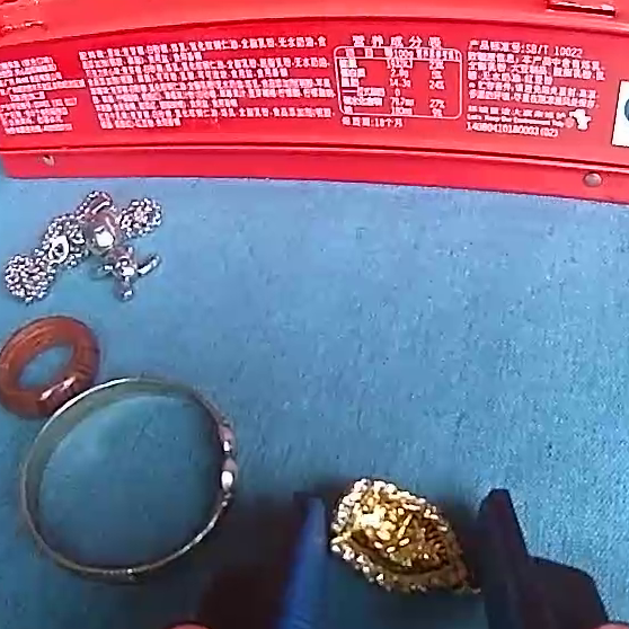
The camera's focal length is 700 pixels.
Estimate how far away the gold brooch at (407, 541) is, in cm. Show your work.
True size ≈ 1.9 cm
Opposite edges: (387, 589), (426, 498)
Apparent size = √((426 − 387)² + (589 − 498)²) = 99 px
Distance from the camera = focal length × true size ÷ apparent size = 700 × 1.9 ÷ 99 = 13.4 cm
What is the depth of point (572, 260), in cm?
17.8
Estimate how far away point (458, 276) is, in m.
0.175
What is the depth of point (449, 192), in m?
0.200
